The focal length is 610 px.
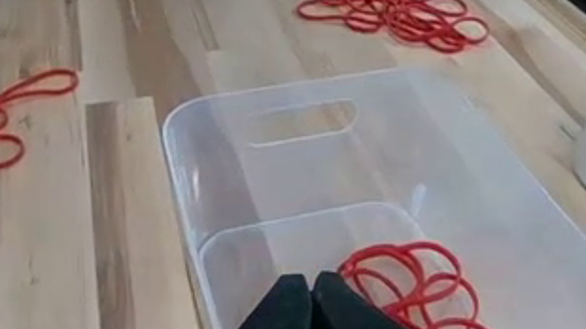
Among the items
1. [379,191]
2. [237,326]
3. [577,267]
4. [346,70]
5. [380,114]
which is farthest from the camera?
[346,70]

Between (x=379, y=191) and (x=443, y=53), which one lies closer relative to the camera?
(x=379, y=191)

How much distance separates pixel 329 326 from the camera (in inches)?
3.21

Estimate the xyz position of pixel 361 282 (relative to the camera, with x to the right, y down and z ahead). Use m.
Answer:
(0.033, 0.058, 0.300)

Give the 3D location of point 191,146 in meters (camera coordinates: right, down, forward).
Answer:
(-0.047, -0.008, 0.280)

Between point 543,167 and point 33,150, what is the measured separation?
308mm

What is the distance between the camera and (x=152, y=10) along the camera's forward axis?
49.7 cm

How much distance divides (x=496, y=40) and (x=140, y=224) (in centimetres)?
31.4

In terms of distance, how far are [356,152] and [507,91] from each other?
0.131 m

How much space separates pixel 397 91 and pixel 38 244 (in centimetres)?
25.4

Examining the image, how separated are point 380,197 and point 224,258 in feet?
0.320

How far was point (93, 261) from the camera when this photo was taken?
302mm

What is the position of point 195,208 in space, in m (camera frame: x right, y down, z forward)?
(-0.054, 0.024, 0.333)

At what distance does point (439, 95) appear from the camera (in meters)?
0.429

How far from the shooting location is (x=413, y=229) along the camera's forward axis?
1.092ft

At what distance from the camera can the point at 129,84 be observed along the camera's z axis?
1.373 feet

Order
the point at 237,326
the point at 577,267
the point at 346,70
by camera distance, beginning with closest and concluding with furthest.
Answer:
the point at 237,326, the point at 577,267, the point at 346,70

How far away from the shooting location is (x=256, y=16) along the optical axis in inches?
19.58

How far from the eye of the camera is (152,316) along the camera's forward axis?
281mm

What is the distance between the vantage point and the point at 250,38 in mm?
472

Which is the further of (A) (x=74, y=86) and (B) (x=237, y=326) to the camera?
(A) (x=74, y=86)

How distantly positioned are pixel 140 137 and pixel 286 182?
0.097 m

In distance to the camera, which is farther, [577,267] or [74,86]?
[74,86]
